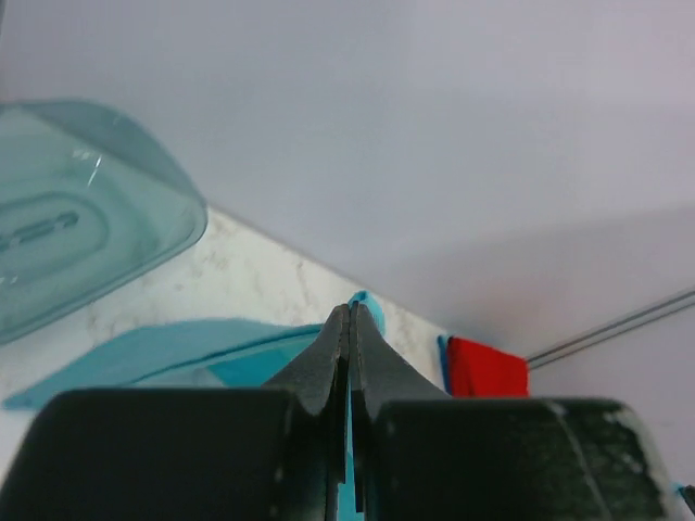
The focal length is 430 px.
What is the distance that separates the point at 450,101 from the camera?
57.5 centimetres

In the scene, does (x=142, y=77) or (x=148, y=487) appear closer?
(x=148, y=487)

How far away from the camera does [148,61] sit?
21.27 inches

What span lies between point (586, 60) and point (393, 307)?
562mm

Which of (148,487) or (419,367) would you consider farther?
(419,367)

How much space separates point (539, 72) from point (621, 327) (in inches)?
26.45

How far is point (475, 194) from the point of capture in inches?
27.42

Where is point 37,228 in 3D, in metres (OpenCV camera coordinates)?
(-0.387, -0.041, 0.515)

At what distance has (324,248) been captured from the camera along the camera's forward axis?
31.42 inches

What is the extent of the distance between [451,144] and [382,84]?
13.9 centimetres

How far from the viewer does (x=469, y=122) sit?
59.7 centimetres

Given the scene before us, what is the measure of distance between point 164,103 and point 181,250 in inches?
8.24

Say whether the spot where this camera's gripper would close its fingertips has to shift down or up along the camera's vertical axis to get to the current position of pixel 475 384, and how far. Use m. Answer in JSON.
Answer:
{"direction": "down", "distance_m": 0.217}

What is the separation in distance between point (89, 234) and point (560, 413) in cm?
63.8

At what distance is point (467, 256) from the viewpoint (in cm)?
80.8

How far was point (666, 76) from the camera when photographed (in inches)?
21.41

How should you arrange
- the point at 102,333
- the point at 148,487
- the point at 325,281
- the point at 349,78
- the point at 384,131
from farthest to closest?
the point at 325,281
the point at 384,131
the point at 349,78
the point at 102,333
the point at 148,487

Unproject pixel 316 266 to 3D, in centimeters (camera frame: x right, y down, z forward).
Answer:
(-7.1, 0.9, 82.1)

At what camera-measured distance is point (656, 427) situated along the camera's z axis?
0.829 metres

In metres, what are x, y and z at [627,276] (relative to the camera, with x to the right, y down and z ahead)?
(0.547, 0.028, 0.843)

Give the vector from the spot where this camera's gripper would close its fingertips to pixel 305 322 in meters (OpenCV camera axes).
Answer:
(-0.080, 0.085, 0.578)

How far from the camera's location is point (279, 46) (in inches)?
20.64

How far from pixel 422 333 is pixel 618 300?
0.423 m

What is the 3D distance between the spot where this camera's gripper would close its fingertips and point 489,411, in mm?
117

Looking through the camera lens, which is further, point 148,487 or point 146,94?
point 146,94

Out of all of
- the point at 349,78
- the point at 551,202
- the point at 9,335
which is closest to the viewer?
the point at 9,335

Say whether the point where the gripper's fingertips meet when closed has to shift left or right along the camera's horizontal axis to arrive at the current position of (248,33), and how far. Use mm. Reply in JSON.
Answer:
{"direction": "left", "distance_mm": 126}
